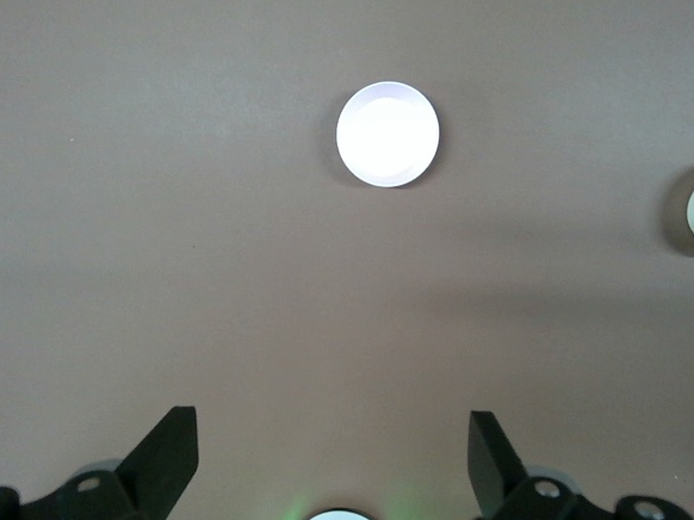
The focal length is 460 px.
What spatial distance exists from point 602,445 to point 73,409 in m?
0.785

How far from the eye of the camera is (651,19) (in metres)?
0.527

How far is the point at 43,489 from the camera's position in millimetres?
748

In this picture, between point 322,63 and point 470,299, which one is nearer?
point 322,63

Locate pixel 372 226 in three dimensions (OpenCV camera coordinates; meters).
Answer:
(0.034, -0.045, 0.609)

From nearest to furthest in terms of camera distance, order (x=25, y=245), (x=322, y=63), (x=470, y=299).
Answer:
(x=322, y=63) → (x=470, y=299) → (x=25, y=245)

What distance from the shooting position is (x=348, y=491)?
700 millimetres

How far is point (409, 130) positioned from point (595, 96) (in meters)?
0.229

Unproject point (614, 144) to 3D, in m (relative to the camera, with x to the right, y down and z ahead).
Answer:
(0.333, -0.143, 0.560)

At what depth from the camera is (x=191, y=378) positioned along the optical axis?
26.80 inches

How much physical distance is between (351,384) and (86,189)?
45.1 centimetres

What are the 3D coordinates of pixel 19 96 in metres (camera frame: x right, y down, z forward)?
(-0.426, -0.213, 0.613)

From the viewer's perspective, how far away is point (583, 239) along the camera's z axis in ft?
1.925

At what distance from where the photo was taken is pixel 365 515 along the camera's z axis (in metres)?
0.706

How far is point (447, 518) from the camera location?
2.277 ft

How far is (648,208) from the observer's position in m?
0.571

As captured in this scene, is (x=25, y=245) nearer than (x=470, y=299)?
No

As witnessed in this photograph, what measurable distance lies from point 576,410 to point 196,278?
1.850 ft

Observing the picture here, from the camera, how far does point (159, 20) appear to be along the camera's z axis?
0.577 m

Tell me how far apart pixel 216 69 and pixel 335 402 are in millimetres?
476

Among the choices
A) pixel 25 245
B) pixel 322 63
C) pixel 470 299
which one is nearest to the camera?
pixel 322 63

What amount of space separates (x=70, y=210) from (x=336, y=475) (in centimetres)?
53.7

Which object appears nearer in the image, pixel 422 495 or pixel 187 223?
pixel 187 223
